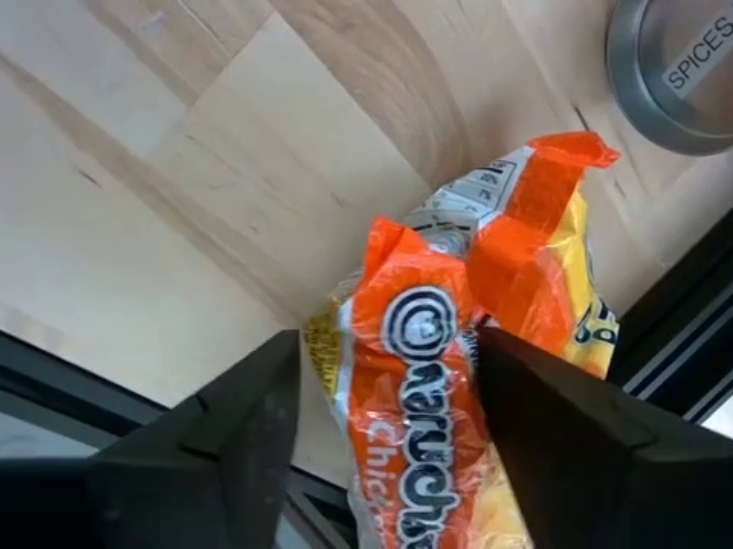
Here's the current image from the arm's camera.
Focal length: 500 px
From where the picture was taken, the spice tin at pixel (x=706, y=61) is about 5in away.
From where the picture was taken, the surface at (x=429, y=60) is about 5in away.
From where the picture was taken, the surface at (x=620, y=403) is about 3in away.
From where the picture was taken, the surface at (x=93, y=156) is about 4in away.
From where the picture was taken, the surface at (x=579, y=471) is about 3in away.
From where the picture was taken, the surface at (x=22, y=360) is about 5in away.
